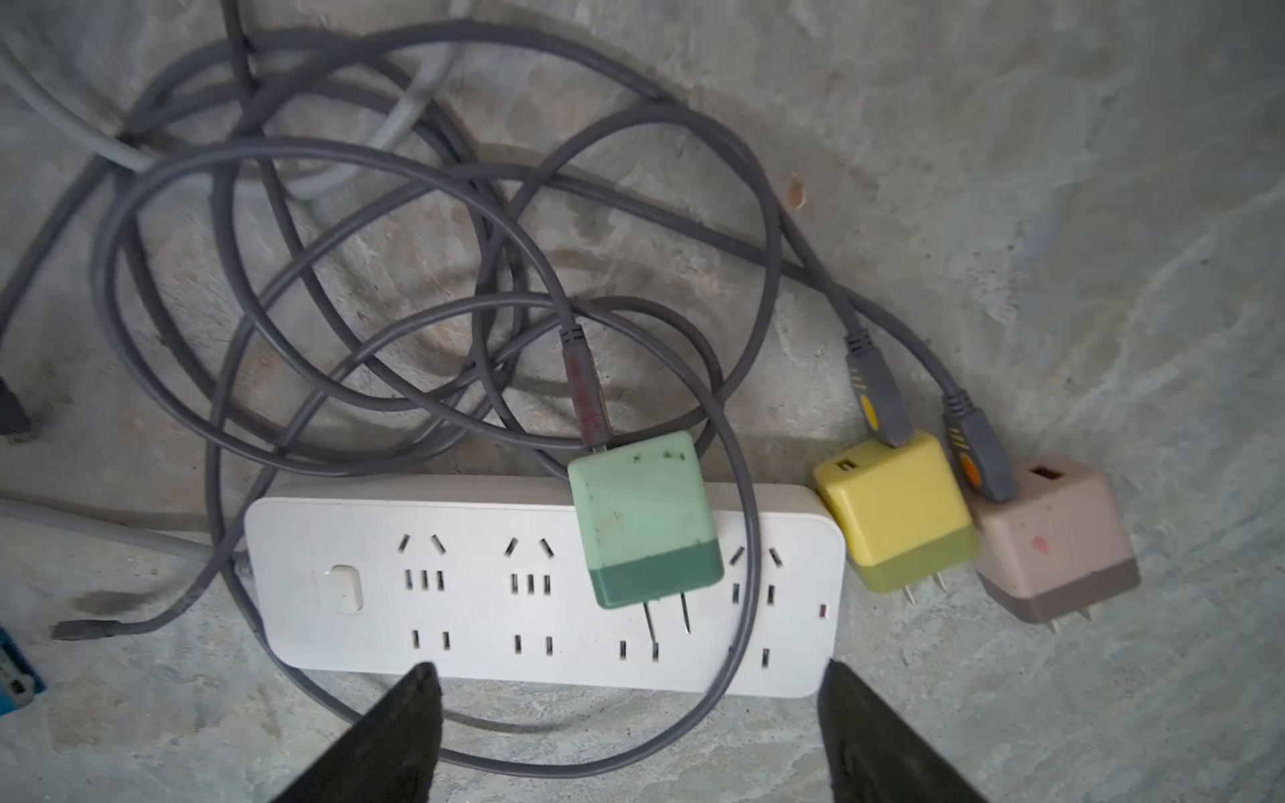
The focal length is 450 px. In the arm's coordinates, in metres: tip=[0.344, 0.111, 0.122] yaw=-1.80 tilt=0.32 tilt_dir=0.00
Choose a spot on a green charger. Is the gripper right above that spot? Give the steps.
Green charger: pixel (649, 533)
Spot straight below the gripper: (636, 574)
Error right in the picture ≈ 0.004 m
Error up in the picture ≈ 0.012 m
Picture right, in the arm's axes = (cos(yaw), sin(yaw)) = (cos(-1.80), sin(-1.80)) = (-0.227, -0.974)
Picture up, in the arm's axes = (-sin(yaw), cos(yaw)) = (0.974, -0.227)
Move = error right × picture right + error up × picture up = 0.004 × (-0.227, -0.974) + 0.012 × (0.974, -0.227) = (0.011, -0.007) m
New position = tip + move = (0.344, 0.111) + (0.011, -0.007) = (0.355, 0.104) m
Length of the move = √(0.011² + (-0.007)²) = 0.013 m
Lined up (within 0.02 m)? 0.013 < 0.02, so yes
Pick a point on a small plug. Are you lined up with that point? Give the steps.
Small plug: pixel (877, 389)
Spot straight below the gripper: (636, 574)
Error right in the picture ≈ 0.084 m
Error up in the picture ≈ 0.053 m
Picture right, in the arm's axes = (cos(yaw), sin(yaw)) = (cos(-1.80), sin(-1.80)) = (-0.227, -0.974)
Picture up, in the arm's axes = (-sin(yaw), cos(yaw)) = (0.974, -0.227)
Move = error right × picture right + error up × picture up = 0.084 × (-0.227, -0.974) + 0.053 × (0.974, -0.227) = (0.033, -0.094) m
New position = tip + move = (0.344, 0.111) + (0.033, -0.094) = (0.377, 0.017) m
Length of the move = √(0.033² + (-0.094)²) = 0.100 m
Lined up (within 0.02 m)? 0.100 ≥ 0.02, so no
